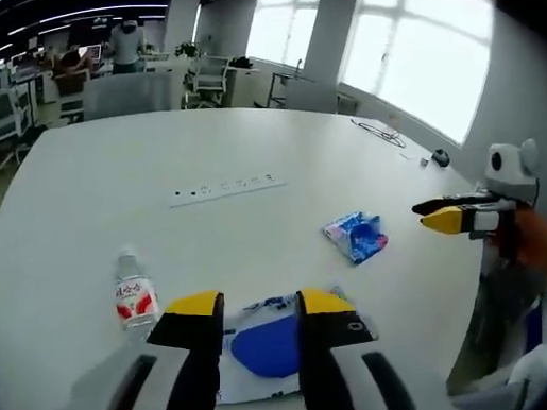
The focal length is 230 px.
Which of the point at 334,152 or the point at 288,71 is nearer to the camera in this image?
the point at 334,152

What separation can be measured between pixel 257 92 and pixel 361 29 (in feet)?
6.25

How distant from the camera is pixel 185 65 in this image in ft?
8.02

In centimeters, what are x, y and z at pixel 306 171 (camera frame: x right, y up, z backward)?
(9.4, 9.4, -62.5)

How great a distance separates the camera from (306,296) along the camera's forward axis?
0.310 feet

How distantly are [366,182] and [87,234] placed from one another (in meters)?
0.74

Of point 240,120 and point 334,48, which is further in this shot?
point 334,48

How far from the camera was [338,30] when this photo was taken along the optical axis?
7.104ft

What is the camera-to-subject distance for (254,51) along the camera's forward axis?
3632 millimetres

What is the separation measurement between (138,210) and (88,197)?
0.13m

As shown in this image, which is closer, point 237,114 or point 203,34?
point 237,114

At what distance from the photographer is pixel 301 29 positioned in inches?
105.47

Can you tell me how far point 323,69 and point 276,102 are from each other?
0.87 meters

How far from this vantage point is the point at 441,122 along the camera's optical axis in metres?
1.70

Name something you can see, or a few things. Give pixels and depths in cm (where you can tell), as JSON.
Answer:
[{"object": "water bottle", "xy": [134, 299]}, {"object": "white bench", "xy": [126, 165], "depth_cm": 45.6}]

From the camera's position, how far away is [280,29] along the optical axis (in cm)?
297.6

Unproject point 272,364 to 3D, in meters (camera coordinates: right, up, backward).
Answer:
(0.002, -0.181, -0.206)

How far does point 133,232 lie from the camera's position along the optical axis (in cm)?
32.2
